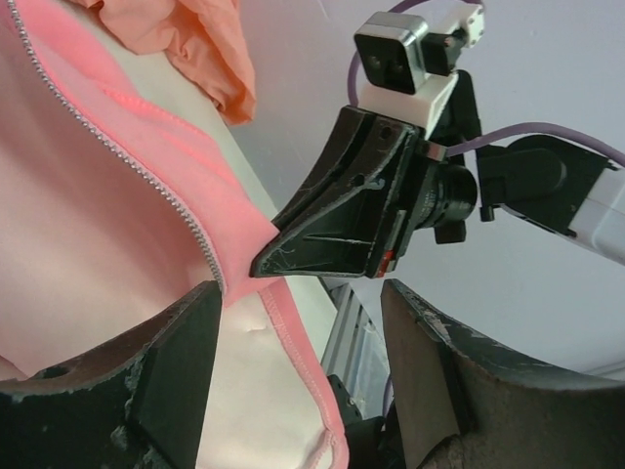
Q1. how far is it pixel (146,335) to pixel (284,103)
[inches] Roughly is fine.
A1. 21 in

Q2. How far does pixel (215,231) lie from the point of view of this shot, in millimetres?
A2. 184 mm

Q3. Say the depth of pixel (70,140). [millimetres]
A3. 186 mm

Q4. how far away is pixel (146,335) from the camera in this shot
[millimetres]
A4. 93 mm

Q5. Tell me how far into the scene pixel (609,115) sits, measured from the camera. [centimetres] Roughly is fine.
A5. 51 cm

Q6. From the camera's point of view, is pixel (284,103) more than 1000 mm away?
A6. nope

